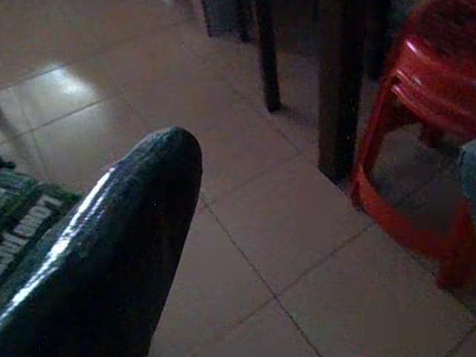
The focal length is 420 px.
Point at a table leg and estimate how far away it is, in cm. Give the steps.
Location: (339, 29)
Opposite edges: (319, 33), (363, 34)
Apparent size = sqrt((363 - 319)**2 + (34 - 33)**2) = 44 px
Physical size ~ 7.8 cm
Distance from the camera = focal length * physical size / apparent size = 420 * 7.8 / 44 = 74.5 cm
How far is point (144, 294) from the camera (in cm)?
7.1
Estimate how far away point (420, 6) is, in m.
0.695
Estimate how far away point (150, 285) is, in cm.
7.3
